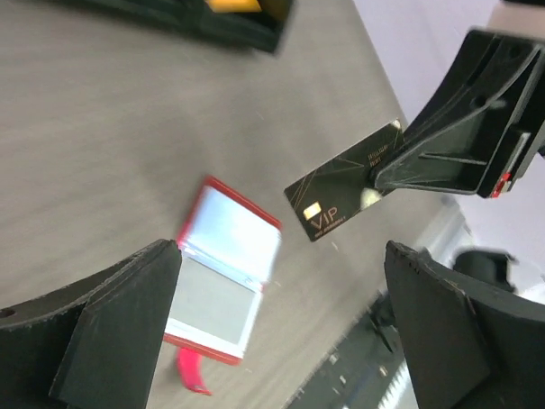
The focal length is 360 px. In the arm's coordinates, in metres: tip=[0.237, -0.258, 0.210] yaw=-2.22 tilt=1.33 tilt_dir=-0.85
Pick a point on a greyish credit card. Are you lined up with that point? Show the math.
Greyish credit card: at (335, 191)
Where the gripper would land if lowered vertically: (128, 295)
Error right in the picture: about 0.065 m
Error up in the picture: about 0.053 m
Picture right, in the arm's axes = (cos(yaw), sin(yaw)) = (cos(-2.22), sin(-2.22)) = (-0.605, -0.797)
Picture up, in the arm's axes = (-sin(yaw), cos(yaw)) = (0.797, -0.605)
Move = error right * picture right + error up * picture up = 0.065 * (-0.605, -0.797) + 0.053 * (0.797, -0.605) = (0.003, -0.084) m
New position = tip + move = (0.237, -0.258) + (0.003, -0.084) = (0.240, -0.342) m
Length of the move = sqrt(0.003^2 + (-0.084)^2) = 0.084 m
Lined up (within 0.02 m)? 0.084 >= 0.02, so no
